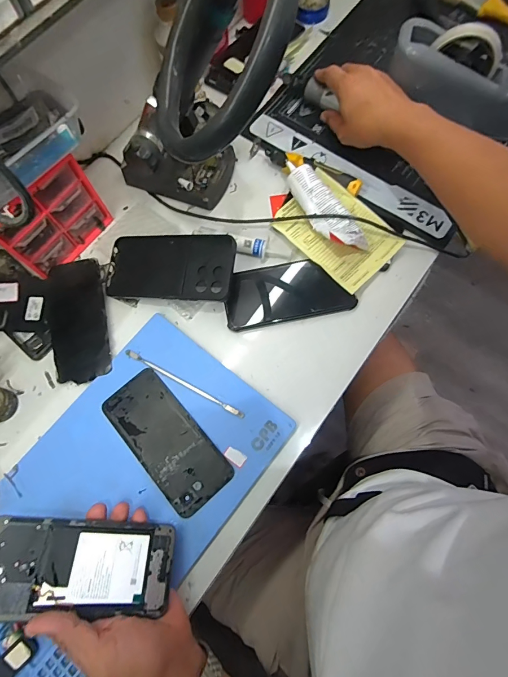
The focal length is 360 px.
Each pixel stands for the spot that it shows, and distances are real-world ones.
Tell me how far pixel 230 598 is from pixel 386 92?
0.708 m

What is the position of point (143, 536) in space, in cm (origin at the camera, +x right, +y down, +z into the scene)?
(-10.9, 19.5, 35.6)

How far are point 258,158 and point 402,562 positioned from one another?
0.522 meters

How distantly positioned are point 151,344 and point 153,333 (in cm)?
1.6

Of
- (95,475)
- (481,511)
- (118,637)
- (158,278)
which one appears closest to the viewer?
(118,637)

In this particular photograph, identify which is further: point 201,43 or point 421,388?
point 421,388

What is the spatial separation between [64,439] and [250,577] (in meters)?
0.333

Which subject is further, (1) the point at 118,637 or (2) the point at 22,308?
(2) the point at 22,308

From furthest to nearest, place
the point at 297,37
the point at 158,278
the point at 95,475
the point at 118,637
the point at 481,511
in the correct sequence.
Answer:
the point at 297,37 → the point at 158,278 → the point at 95,475 → the point at 481,511 → the point at 118,637

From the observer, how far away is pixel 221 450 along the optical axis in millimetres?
406

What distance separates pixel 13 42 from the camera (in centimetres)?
27.6

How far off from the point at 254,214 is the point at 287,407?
0.265 meters

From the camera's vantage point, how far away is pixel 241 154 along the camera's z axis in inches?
20.79

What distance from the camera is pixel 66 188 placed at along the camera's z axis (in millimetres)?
420

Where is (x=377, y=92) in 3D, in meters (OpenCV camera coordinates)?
(0.151, -0.299, 0.443)

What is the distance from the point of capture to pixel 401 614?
0.300 metres

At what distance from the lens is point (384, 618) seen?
305 millimetres

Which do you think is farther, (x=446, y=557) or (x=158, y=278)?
(x=158, y=278)

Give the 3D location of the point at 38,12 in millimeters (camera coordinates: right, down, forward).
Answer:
(-166, -251, 280)

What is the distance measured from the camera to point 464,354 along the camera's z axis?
1217 mm

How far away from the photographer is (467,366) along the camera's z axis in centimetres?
121.1

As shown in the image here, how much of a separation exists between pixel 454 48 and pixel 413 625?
0.635 meters

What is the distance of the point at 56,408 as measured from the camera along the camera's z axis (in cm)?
43.1
